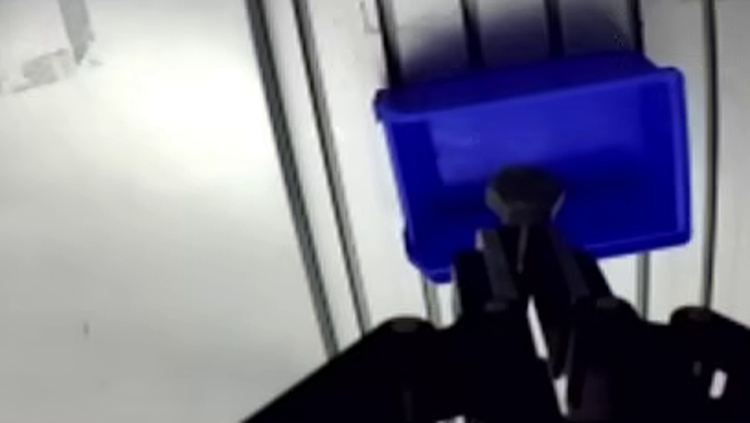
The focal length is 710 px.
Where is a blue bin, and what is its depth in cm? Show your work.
Pixel: (578, 116)
Edges: (398, 185), (687, 141)
Size in pixels = sqrt((687 - 398)^2 + (185 - 141)^2) = 292 px
Real size ≈ 16.9 cm
Distance from the camera = focal length * real size / size in pixels = 710 * 16.9 / 292 = 41.1 cm
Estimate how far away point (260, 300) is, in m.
0.482
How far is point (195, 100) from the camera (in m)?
0.428
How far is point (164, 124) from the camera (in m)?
0.435
